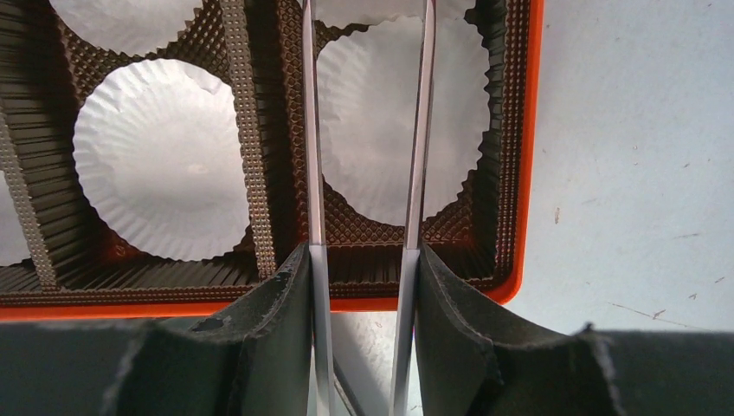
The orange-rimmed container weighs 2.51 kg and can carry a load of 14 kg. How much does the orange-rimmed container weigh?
2.51 kg

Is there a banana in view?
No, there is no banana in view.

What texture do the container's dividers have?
A fine, bumpy grid

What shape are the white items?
Round

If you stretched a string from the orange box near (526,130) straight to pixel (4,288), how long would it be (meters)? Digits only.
0.245

